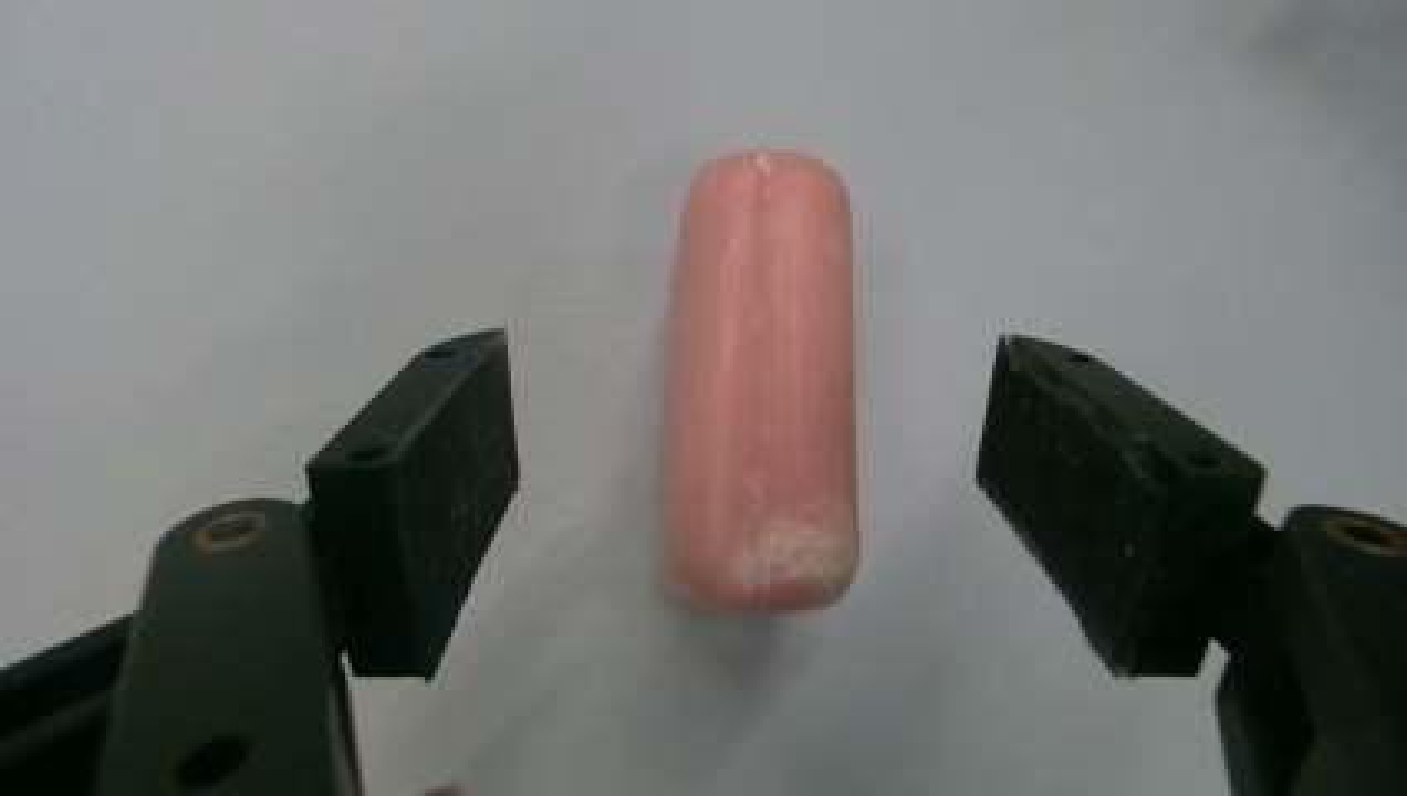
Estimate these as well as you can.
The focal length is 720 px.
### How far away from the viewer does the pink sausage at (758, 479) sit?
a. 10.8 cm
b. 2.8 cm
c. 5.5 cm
a. 10.8 cm

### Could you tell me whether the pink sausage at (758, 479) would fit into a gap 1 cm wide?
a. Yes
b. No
b. No

